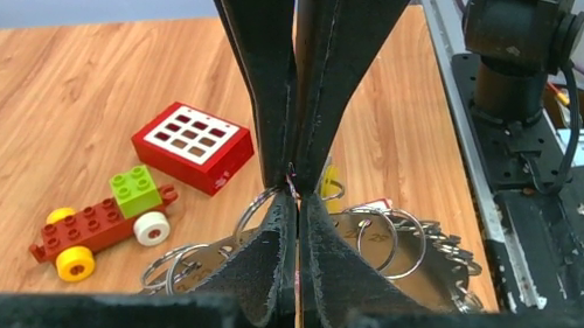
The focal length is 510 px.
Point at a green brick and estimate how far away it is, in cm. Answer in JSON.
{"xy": [136, 190], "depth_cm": 40.5}
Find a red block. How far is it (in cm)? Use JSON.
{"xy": [190, 144], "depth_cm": 46.0}
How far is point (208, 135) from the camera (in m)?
0.467
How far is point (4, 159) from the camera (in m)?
0.518
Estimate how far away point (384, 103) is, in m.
0.533
